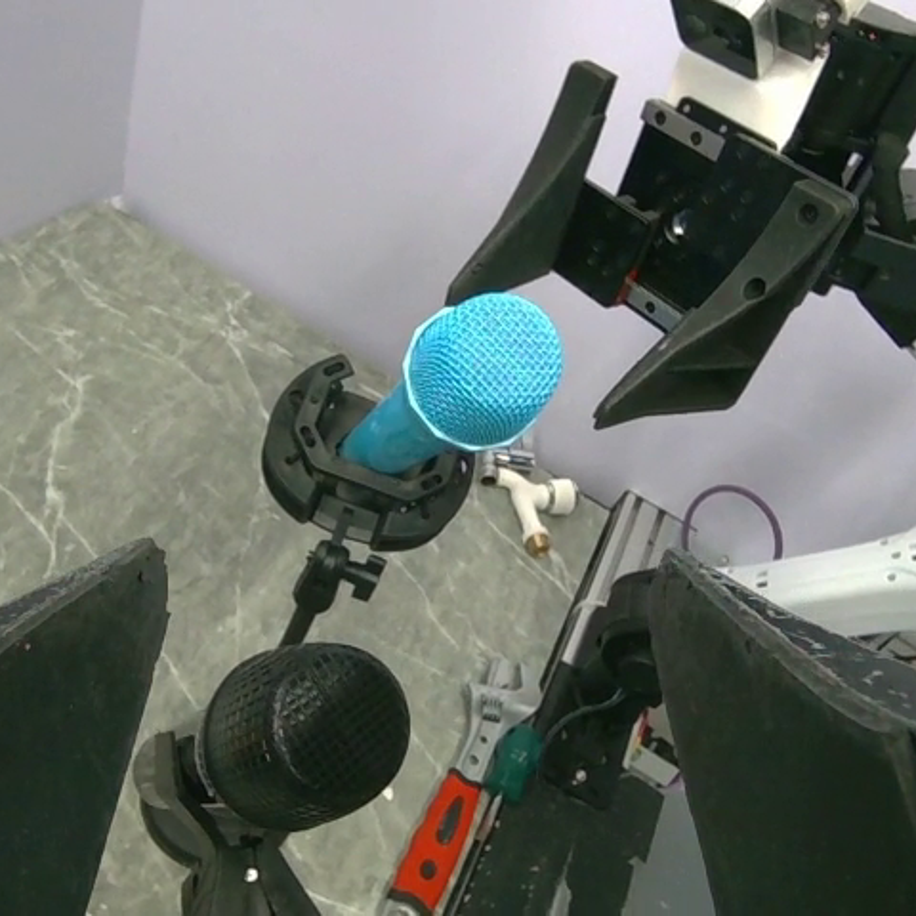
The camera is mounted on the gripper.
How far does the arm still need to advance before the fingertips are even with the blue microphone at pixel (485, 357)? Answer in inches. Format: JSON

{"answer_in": 3.9}

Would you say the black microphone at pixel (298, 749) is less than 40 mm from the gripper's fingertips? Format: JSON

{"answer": false}

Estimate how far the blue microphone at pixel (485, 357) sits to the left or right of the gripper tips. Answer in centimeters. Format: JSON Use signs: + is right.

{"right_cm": 1.9}

